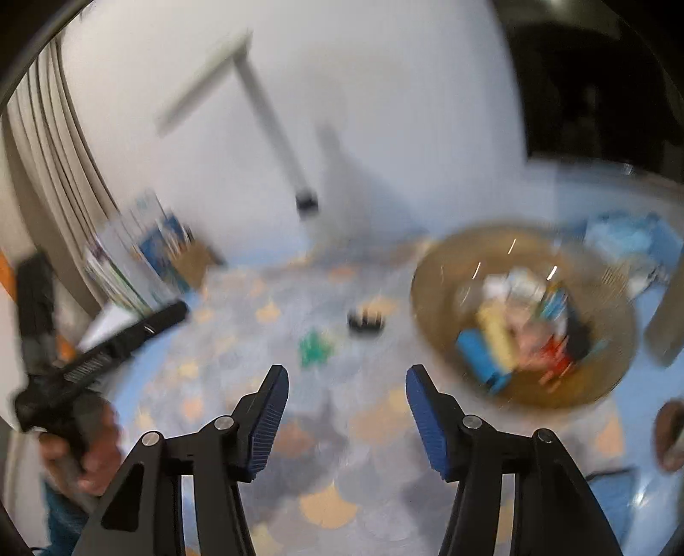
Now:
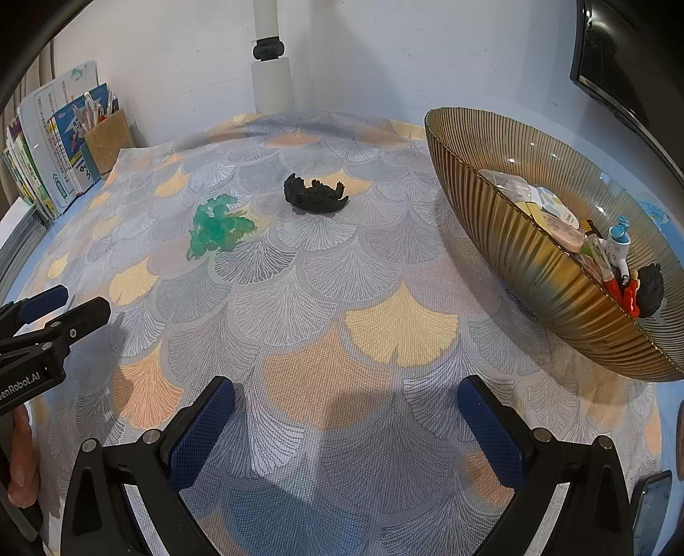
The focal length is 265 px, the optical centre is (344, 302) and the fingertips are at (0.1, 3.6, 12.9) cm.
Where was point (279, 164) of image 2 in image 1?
[340, 297]
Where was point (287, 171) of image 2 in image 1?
[346, 303]
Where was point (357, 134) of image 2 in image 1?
[384, 260]
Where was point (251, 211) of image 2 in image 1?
[331, 335]
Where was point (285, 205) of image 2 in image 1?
[350, 330]
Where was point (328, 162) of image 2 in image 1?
[369, 290]
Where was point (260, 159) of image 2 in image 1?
[326, 295]
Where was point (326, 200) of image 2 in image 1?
[373, 326]
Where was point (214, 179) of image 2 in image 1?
[300, 311]
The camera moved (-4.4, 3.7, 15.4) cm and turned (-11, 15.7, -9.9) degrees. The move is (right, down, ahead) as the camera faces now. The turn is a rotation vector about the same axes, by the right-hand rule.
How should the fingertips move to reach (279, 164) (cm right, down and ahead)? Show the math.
Same point in image 1: (340, 297)
Lens distortion: too large to triangulate
Estimated depth ≈ 21.4 cm
Right of the camera ≈ -6.0 cm
Down from the camera ≈ -12.7 cm
Offset = (right, down, depth) - fingertips = (-6.0, -12.7, 21.4) - (0.1, 3.6, 12.9) = (-6.1, -16.3, 8.5) cm
Between the fingers? no
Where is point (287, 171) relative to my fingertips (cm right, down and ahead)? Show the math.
Same point in image 1: (346, 303)
Lens distortion: too large to triangulate
Estimated depth ≈ 21.5 cm
Right of the camera ≈ -5.2 cm
Down from the camera ≈ -11.8 cm
Offset = (right, down, depth) - fingertips = (-5.2, -11.8, 21.5) - (0.1, 3.6, 12.9) = (-5.3, -15.4, 8.6) cm
Between the fingers? no
